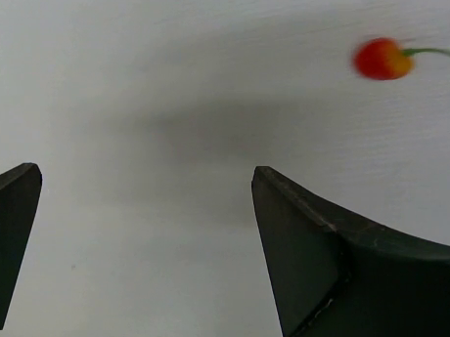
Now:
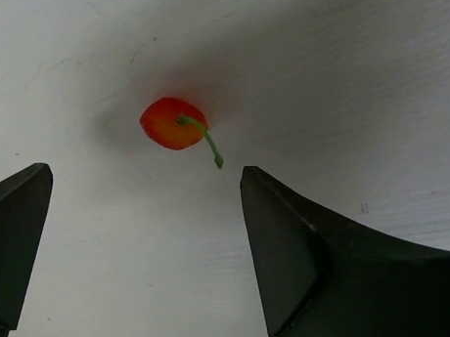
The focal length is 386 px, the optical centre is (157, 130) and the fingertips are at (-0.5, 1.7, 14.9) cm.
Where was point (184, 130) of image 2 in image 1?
[405, 61]
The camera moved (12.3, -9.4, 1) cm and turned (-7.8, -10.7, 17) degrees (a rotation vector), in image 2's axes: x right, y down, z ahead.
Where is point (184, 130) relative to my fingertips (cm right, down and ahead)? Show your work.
In image 1: (405, 61)
Lens distortion: small
Corrected for the turn = (405, 61) rotated by (7.8, 10.7, -17) degrees = (490, -108)
Shift in x = 490 - 184 = 306 px
Pixels from centre = 490 - 157 = 333 px
Depth = (focal length * move right - pixels from centre * move ahead) / shift = (386 * 12.3 - 333 * 1) / 306 = (4747.8 - 333) / 306 = 4414.8 / 306 = 14.4 cm
Right of the camera = (x - centre x) * depth / focal length = (184 - 157) * 14.4 / 386 = 1.0 cm
Down from the camera = (y - centre y) * depth / focal length = (130 - 130) * 14.4 / 386 = 0.0 cm
Offset = (right, down, depth) - fingertips = (1.0, 0.0, 14.4) - (-0.5, 1.7, 14.9) = (1.5, -1.7, -0.5) cm
Would the fingertips close on that exact spot? maybe
